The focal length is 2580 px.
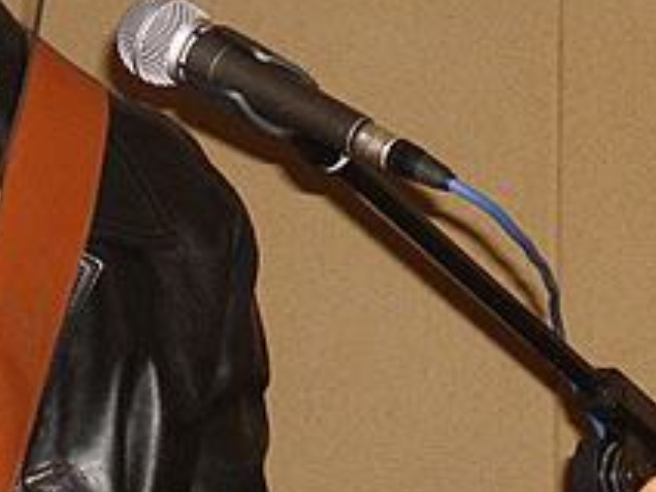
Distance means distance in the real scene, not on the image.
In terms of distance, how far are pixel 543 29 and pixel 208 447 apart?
2.89 feet

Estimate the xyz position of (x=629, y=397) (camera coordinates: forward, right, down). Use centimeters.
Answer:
(237, 27, 14)

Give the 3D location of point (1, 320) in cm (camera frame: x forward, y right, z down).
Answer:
(286, -36, 8)

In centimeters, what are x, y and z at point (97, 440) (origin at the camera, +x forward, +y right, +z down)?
(300, -27, 23)

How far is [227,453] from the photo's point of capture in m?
3.16

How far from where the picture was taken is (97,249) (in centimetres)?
304

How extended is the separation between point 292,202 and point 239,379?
0.66m

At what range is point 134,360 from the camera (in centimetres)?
306

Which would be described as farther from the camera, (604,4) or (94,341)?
(604,4)

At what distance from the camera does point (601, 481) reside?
95.9 inches

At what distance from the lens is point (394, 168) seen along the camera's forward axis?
226cm

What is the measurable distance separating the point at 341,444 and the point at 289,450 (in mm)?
85

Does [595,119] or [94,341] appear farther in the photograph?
[595,119]

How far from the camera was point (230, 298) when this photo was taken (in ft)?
10.5

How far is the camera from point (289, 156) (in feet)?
12.5

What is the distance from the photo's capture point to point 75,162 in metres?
3.01

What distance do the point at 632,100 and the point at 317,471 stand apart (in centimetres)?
70

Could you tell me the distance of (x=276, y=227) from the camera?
3.82 m

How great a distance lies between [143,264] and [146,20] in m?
0.68

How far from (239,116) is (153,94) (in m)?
1.51
